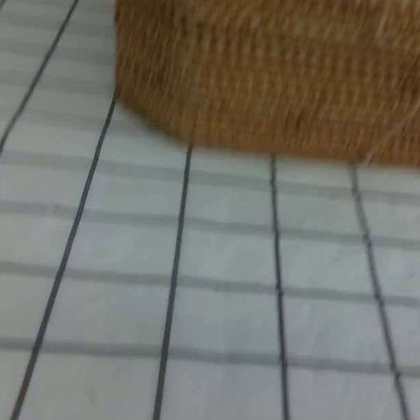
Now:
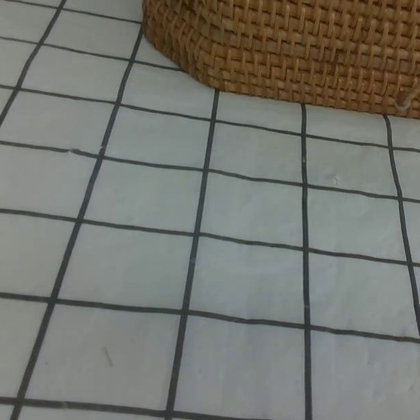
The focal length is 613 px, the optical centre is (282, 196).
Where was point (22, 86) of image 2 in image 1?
[2, 151]
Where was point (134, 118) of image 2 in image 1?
[111, 174]
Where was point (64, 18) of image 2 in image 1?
[40, 90]
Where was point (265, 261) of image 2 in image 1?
[241, 302]
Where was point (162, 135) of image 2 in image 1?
[139, 189]
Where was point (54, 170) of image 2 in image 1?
[35, 226]
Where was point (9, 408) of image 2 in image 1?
out of view
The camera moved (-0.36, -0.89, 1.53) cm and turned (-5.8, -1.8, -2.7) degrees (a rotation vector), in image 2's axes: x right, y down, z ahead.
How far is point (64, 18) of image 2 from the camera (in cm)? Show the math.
In image 1: (40, 90)
Lens distortion: small
Without the rotation = (40, 90) rotated by (5.8, 1.8, 2.7) degrees = (63, 15)
Shift in y = 15 - 18 = -3 px, too small to triangulate
Depth: about 35.3 cm
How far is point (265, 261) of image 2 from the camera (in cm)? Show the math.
In image 1: (241, 302)
Lens distortion: small
Without the rotation = (241, 302) rotated by (5.8, 1.8, 2.7) degrees = (257, 237)
Shift in y = 237 - 261 = -24 px
Pixels from centre = 237 - 196 = 41 px
Depth = (focal length * move down - pixels from centre * move ahead) / shift = (613 * (-0.89) - 41 * 1.53) / (-24) = (-545.57 - 62.73) / (-24) = -608.3 / (-24) = 25.3 cm
